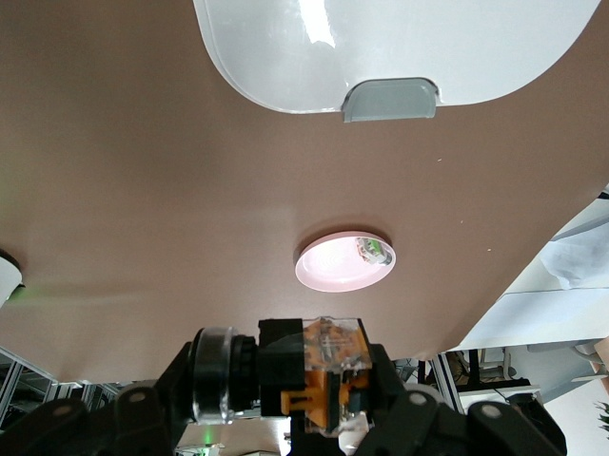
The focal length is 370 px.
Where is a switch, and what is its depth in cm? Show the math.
Pixel: (328, 366)
Endpoints: (321, 433), (330, 317)
Apparent span = sqrt((330 - 321)^2 + (433 - 317)^2) = 116 px
Physical span ≈ 4.2 cm
Distance = focal length * physical span / apparent span = 370 * 4.2 / 116 = 13.4 cm
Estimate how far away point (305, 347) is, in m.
0.133
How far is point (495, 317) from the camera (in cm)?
100.1
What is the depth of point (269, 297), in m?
0.775
